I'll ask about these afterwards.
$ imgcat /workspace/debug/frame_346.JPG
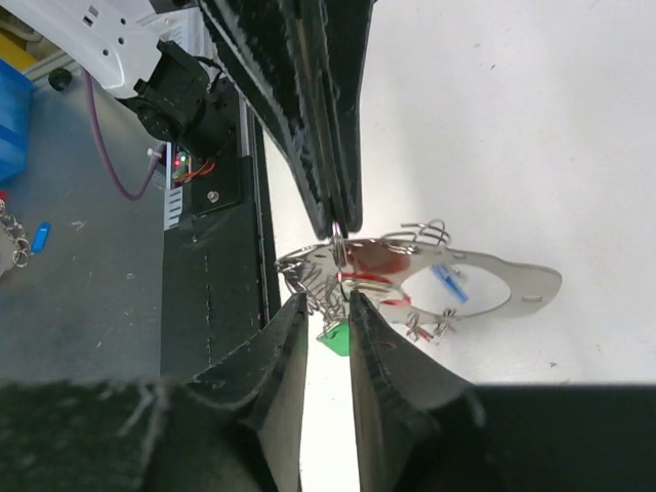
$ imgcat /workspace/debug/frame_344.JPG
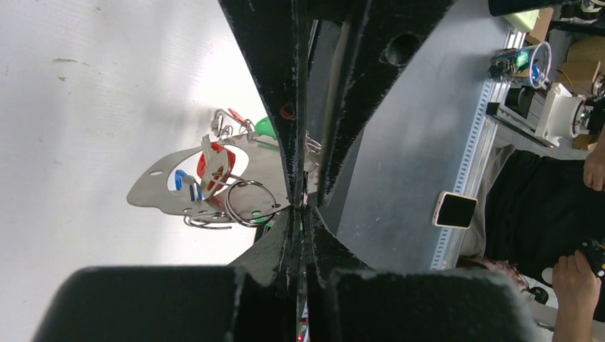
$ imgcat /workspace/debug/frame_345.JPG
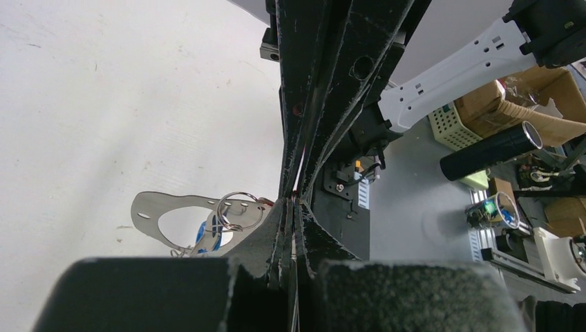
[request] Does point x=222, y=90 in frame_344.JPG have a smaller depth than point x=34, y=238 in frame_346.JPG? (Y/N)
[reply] Y
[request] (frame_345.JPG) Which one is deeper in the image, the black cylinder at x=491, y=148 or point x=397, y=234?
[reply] The black cylinder at x=491, y=148
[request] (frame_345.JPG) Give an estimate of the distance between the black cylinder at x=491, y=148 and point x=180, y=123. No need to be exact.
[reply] 27 inches
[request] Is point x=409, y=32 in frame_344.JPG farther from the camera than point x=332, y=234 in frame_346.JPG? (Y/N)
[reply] N
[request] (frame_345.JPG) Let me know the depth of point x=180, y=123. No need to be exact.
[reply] 18 inches
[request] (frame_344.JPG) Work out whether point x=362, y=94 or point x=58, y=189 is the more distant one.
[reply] Point x=58, y=189
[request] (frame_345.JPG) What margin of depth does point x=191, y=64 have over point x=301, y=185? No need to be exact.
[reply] 14 inches
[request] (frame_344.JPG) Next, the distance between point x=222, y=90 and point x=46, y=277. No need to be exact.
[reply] 10 inches
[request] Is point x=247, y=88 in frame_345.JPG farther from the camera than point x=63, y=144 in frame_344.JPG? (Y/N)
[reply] Y
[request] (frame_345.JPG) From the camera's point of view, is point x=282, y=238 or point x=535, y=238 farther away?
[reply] Point x=535, y=238
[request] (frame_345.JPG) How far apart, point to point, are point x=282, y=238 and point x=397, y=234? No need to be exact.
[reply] 22 inches
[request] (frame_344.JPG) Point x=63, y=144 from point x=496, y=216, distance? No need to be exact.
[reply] 42 inches
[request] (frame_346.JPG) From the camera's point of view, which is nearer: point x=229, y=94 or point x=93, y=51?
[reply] Point x=93, y=51
